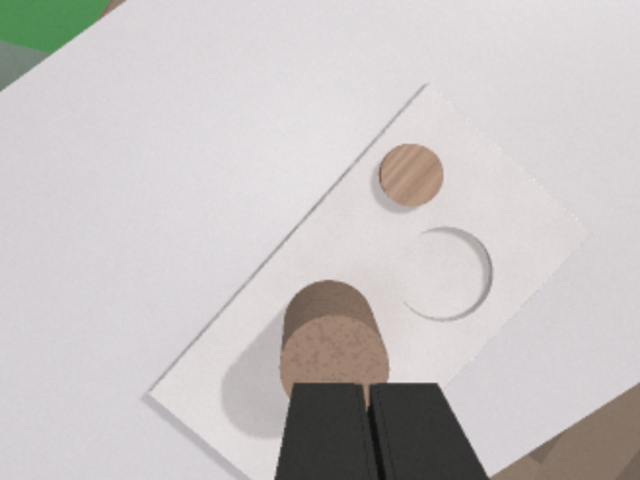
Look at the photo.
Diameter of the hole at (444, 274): 43 mm
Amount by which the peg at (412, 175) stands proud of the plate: 8 mm
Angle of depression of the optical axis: 80°
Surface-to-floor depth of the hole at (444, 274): 7 mm
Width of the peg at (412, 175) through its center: 27 mm
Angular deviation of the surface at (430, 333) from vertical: 90°
